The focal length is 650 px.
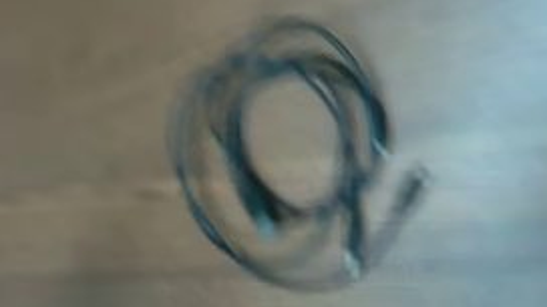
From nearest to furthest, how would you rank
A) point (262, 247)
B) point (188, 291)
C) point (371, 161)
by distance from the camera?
point (371, 161), point (262, 247), point (188, 291)

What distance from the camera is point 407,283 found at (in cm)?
43.9

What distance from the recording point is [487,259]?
16.24 inches

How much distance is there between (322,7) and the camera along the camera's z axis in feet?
1.48

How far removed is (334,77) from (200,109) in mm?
114

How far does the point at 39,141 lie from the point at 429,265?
357 millimetres

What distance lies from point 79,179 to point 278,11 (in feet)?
0.77

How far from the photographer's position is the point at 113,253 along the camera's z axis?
555mm

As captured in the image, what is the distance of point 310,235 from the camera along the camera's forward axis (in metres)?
0.47

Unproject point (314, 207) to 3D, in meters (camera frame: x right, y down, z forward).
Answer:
(0.030, 0.038, 0.466)

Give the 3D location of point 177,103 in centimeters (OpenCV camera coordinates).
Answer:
(-7.4, -4.0, 51.4)

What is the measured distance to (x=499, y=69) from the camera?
1.310 ft

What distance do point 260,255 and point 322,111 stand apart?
11.9 cm

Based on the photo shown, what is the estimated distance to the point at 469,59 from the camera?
40.8 centimetres

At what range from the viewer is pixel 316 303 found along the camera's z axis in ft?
1.55

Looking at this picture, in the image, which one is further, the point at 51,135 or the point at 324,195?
the point at 51,135

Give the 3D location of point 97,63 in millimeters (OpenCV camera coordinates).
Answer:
(-146, -76, 548)

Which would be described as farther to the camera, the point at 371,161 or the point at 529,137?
the point at 371,161

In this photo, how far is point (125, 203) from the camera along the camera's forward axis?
545 millimetres

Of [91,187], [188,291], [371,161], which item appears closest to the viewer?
[371,161]

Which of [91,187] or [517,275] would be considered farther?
[91,187]

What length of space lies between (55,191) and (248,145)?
200 mm

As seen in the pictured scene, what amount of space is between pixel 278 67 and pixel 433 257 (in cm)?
17.1
